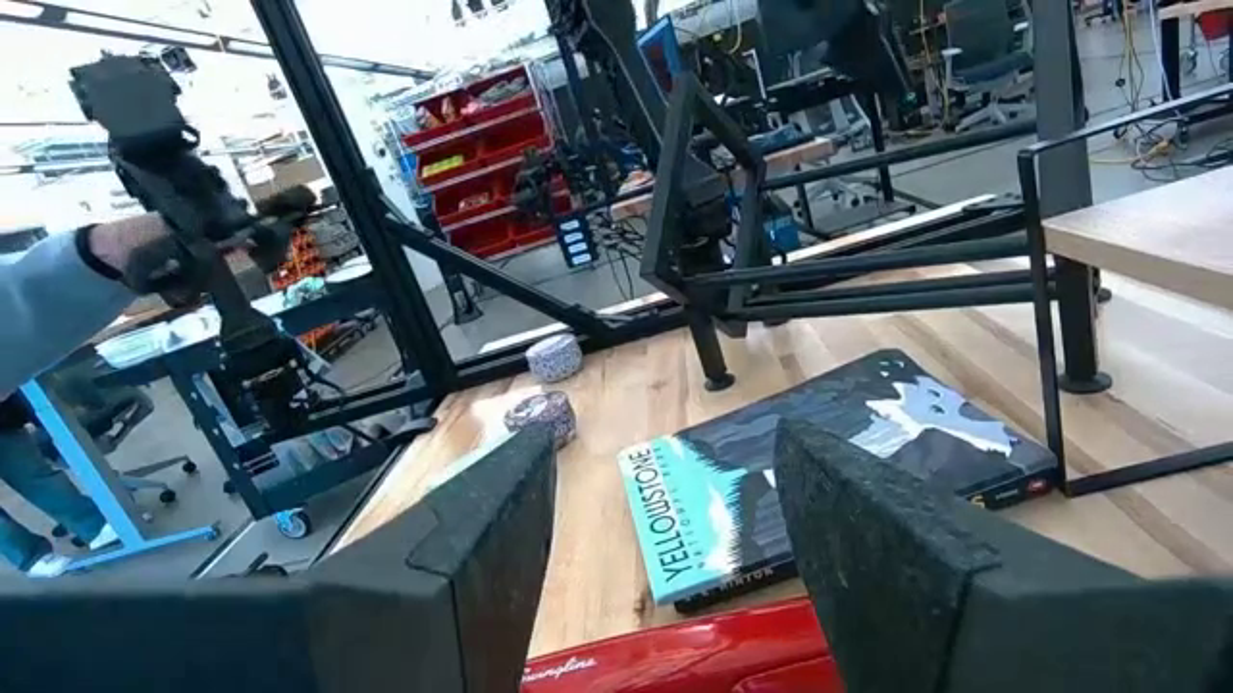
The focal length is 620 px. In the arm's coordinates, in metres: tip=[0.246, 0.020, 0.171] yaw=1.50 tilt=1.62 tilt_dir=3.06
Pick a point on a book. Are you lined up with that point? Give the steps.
Book: at (736, 486)
Where the gripper would land if it went straight down: below the picture
Offset right in the picture ≈ 0.011 m
Offset up in the picture ≈ 0.235 m
Picture right, in the arm's axes = (cos(yaw), sin(yaw)) = (cos(1.50), sin(1.50)) = (0.071, 0.997)
Picture up, in the arm's axes = (-sin(yaw), cos(yaw)) = (-0.997, 0.071)
Move = offset right × picture right + offset up × picture up = 0.011 × (0.071, 0.997) + 0.235 × (-0.997, 0.071) = (-0.234, 0.028) m
New position = tip + move = (0.246, 0.020) + (-0.234, 0.028) = (0.012, 0.048) m
Distance to move = √((-0.234)² + 0.028²) = 0.236 m
Lined up (within 0.02 m)? 0.236 ≥ 0.02, so no
